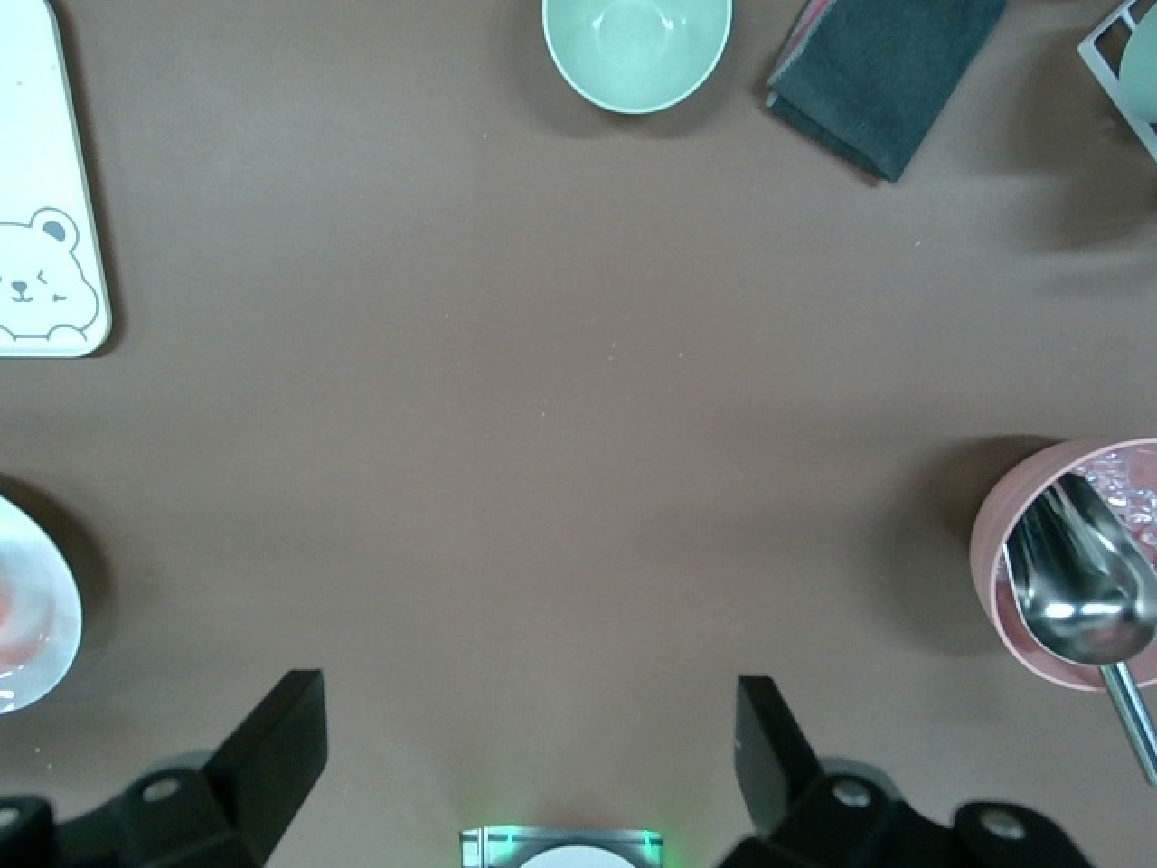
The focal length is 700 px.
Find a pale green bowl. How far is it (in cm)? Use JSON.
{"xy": [637, 55], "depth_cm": 48.3}
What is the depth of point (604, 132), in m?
0.507
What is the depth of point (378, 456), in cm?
57.4
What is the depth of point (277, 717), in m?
0.128
